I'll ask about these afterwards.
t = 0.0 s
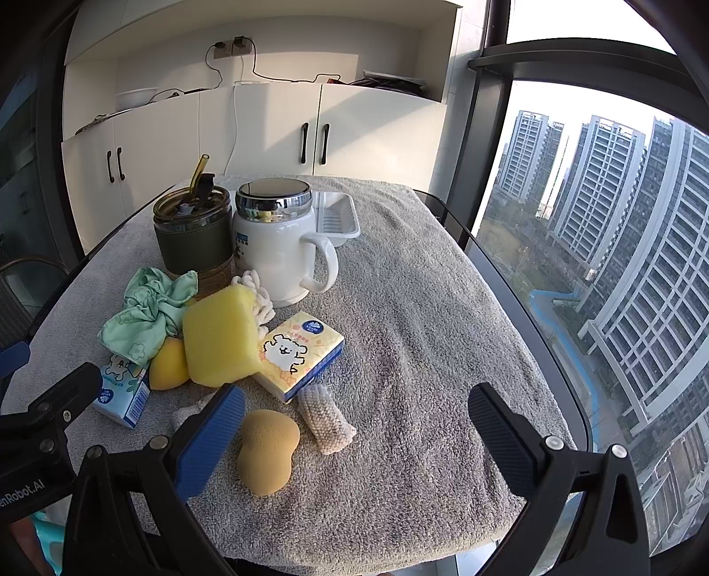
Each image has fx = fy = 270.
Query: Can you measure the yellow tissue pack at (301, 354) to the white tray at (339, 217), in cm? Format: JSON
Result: {"result_cm": 32.8}
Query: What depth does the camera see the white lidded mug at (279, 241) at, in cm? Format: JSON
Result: {"result_cm": 23.3}
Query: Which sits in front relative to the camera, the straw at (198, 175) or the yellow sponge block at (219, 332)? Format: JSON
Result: {"result": "yellow sponge block"}
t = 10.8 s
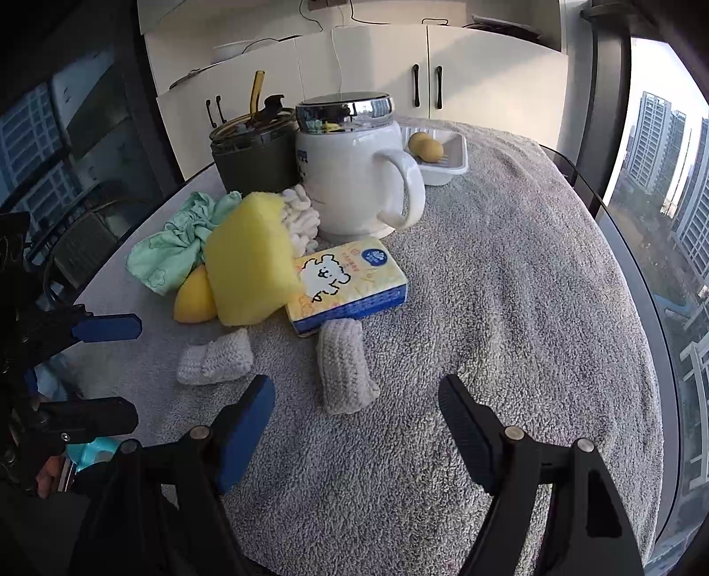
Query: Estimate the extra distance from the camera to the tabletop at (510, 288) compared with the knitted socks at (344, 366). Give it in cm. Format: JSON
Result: {"result_cm": 4.8}
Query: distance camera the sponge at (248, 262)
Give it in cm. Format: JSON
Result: {"result_cm": 14.0}
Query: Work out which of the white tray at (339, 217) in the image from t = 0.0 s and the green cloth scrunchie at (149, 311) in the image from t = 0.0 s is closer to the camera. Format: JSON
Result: {"result": "green cloth scrunchie"}
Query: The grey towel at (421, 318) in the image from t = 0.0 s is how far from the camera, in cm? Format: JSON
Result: {"result_cm": 29.9}
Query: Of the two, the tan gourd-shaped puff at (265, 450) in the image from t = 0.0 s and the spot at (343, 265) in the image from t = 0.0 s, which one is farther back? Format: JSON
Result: {"result": "spot at (343, 265) in the image from t = 0.0 s"}
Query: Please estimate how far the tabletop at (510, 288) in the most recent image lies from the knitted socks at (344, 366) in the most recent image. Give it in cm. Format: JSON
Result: {"result_cm": 13.8}
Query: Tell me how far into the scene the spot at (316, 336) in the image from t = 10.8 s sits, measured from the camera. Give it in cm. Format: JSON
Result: {"result_cm": 17.2}
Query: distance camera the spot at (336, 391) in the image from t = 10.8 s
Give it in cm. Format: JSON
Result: {"result_cm": 12.9}
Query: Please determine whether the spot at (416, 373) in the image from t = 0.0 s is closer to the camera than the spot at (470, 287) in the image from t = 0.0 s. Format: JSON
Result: {"result": true}
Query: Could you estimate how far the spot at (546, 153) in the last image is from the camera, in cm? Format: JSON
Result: {"result_cm": 43.4}
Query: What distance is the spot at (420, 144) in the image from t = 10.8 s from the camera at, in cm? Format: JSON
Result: {"result_cm": 31.4}
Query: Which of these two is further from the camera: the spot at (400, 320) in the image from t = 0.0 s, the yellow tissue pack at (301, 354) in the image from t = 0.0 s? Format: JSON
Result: {"result": "spot at (400, 320) in the image from t = 0.0 s"}
